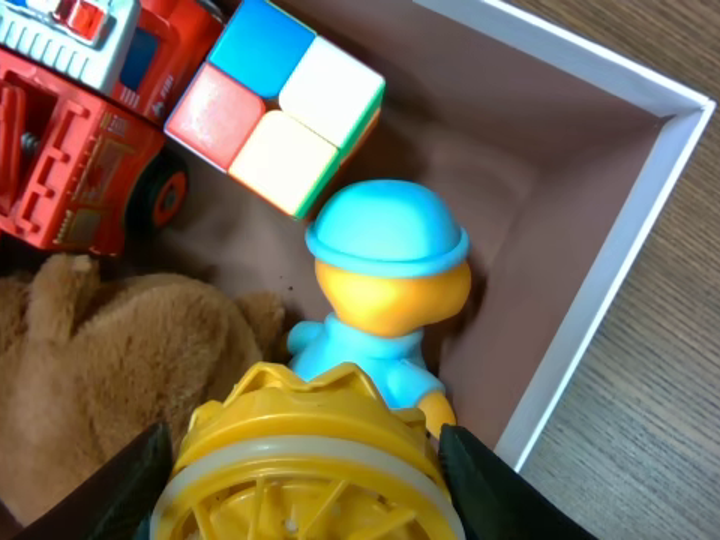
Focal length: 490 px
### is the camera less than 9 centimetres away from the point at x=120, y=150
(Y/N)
N

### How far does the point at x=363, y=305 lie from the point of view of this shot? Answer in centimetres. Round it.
16 centimetres

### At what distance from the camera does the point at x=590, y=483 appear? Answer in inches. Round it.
8 inches

